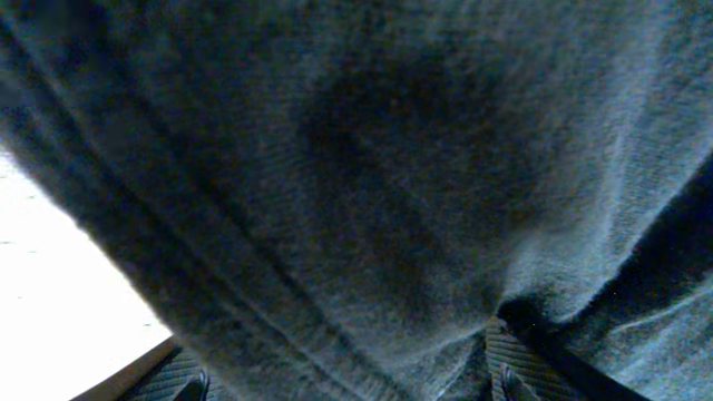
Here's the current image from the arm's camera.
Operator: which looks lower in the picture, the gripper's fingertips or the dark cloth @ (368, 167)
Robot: the gripper's fingertips
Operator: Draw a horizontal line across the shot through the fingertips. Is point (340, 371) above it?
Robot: no
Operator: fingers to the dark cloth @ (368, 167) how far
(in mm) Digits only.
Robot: 50
